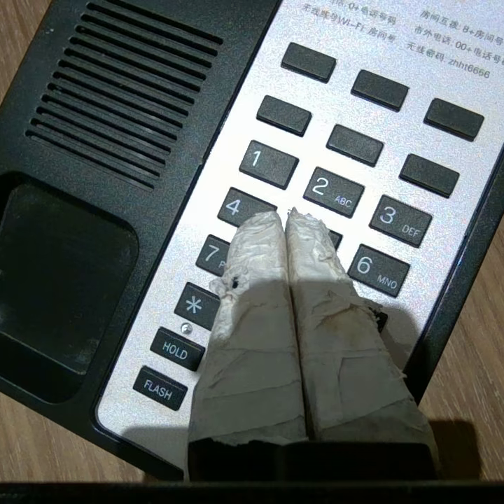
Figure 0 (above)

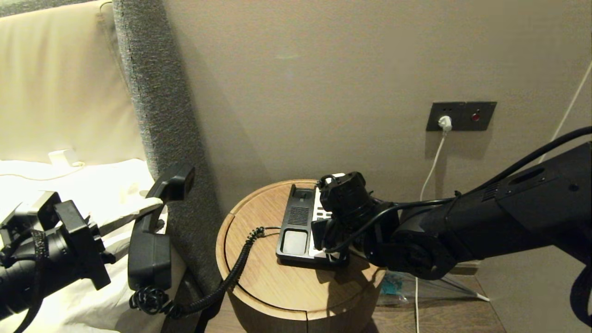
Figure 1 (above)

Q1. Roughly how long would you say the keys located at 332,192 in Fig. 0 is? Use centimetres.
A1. I'd put the keys located at 332,192 in Fig. 0 at 1.4cm.

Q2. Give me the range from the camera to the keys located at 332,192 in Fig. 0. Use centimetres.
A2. Approximately 12.5cm.

